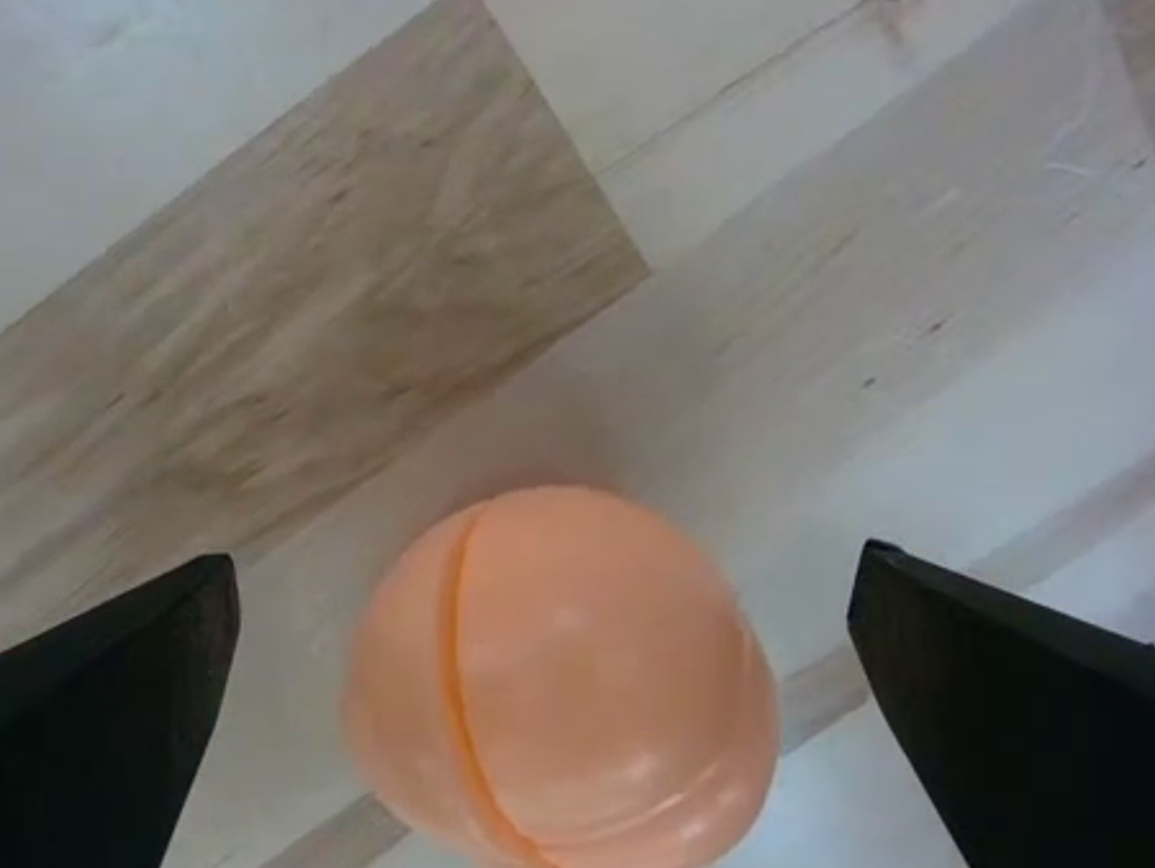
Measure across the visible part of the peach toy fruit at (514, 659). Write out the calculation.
Physical size: about 5.3 cm
Edges: (376, 588), (768, 791)
Size in the image = sqrt((768 - 376)^2 + (791 - 588)^2) = 441 px
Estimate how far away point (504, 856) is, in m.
0.093
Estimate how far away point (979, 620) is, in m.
0.082
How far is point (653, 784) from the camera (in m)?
0.092
